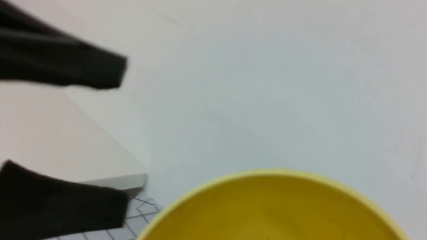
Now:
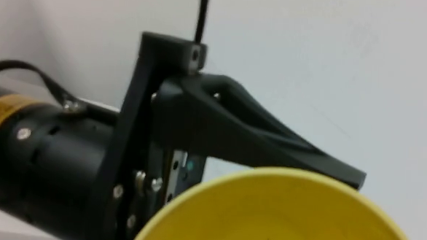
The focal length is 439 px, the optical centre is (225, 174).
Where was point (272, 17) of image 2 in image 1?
out of view
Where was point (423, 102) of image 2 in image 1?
out of view
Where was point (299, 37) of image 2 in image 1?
out of view
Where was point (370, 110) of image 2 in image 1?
out of view
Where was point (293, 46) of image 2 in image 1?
out of view
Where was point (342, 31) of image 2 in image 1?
out of view
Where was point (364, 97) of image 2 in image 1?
out of view
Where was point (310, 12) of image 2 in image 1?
out of view
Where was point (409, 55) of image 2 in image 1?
out of view
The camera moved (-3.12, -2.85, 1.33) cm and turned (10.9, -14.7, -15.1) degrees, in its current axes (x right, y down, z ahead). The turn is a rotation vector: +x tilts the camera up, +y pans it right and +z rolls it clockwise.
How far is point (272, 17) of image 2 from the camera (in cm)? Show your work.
Same point in image 1: out of view, so can't triangulate
Estimated depth ≈ 68.0 cm
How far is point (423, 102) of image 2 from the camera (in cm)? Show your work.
Same point in image 1: out of view, so can't triangulate
Estimated depth ≈ 52.2 cm
